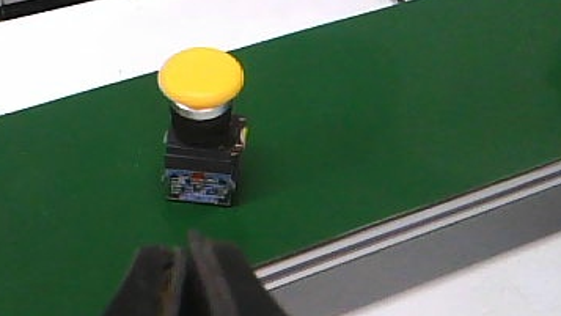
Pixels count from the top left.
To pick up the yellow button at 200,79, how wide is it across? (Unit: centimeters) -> 3.7 centimeters.
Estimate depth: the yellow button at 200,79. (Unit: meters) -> 0.331 meters.
